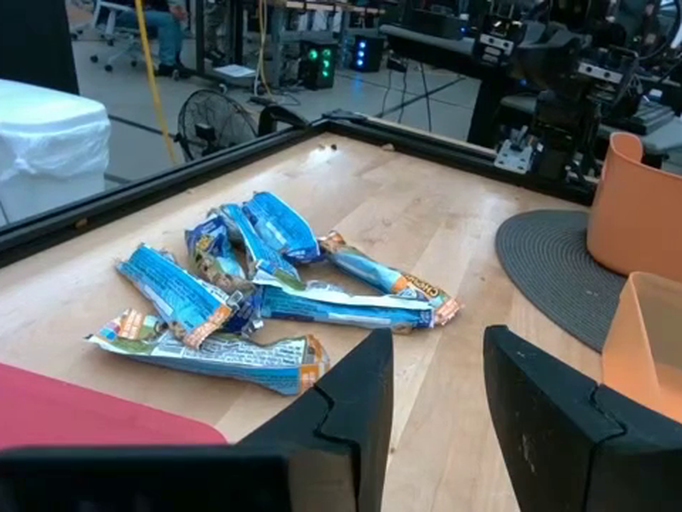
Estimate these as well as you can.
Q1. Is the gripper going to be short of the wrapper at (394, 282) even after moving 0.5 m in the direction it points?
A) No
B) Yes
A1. A)

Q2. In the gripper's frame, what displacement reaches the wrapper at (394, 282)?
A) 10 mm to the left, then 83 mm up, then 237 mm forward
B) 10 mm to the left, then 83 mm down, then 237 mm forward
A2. B)

